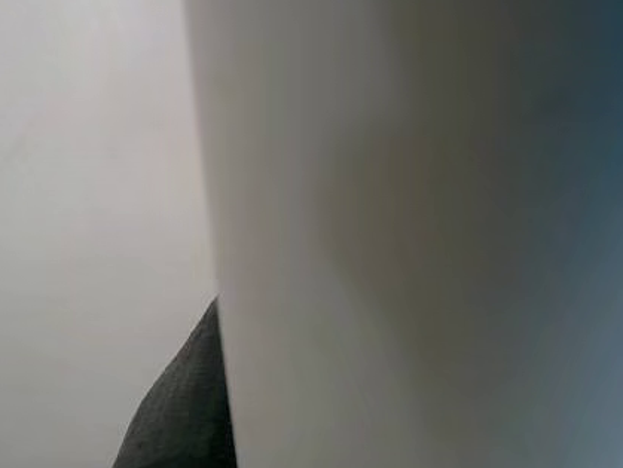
Q: how far is the spot at pixel <379, 189> from the spot at pixel <66, 369> in real life
Answer in centimeters. Round it. Use a full sentence.
A: The actual distance between the spot at pixel <66, 369> and the spot at pixel <379, 189> is close to 39 centimeters.
Q: Does the spot at pixel <295, 403> lie beyond 5.4 centimeters of the camera?
A: yep
Q: How much distance separates the camera from the spot at pixel <360, 101>? Answer in centimeters. Round it. Use a full sentence.
A: From the lens, the spot at pixel <360, 101> is about 7 centimeters away.
Q: I'd like the distance from the camera to the spot at pixel <544, 372>. Answer in centimeters. Round it. Use a full sentence.
A: The spot at pixel <544, 372> appears at a camera distance of 6 centimeters.
Q: Find the distance between the leg at pixel <481, 222> and the camera. Answer in centimeters. Round it. Use a full sentence.
A: From the viewpoint of this photo, the leg at pixel <481, 222> is 6 centimeters away.
